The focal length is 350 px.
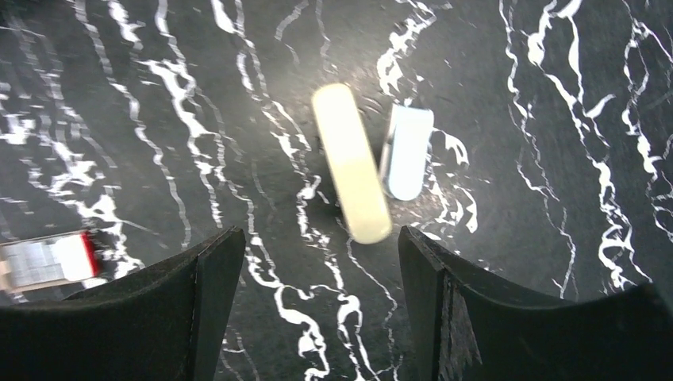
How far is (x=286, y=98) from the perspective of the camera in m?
0.253

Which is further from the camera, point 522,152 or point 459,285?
point 522,152

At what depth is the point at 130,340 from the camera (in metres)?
0.068

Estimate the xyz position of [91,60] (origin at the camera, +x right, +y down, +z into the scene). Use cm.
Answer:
(-18.1, -9.8, 25.0)

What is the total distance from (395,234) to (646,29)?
230 millimetres

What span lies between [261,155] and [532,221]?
0.216 metres

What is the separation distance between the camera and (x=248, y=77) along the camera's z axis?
25.1 cm

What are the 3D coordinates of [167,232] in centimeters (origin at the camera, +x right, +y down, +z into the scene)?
(-13.5, 3.1, 27.2)

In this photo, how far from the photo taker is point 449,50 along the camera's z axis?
24.6 centimetres

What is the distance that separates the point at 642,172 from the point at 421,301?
259mm

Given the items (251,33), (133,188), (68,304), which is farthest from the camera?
(133,188)

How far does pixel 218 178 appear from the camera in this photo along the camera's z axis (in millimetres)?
264

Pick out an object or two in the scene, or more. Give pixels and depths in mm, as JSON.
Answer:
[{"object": "stapler", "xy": [409, 155], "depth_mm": 223}]

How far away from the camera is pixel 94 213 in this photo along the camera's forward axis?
0.270 meters

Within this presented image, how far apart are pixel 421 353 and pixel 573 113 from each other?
23.3cm

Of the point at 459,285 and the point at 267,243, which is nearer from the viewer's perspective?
the point at 459,285

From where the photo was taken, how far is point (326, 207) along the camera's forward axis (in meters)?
0.267

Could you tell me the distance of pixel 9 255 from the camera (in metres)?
0.276
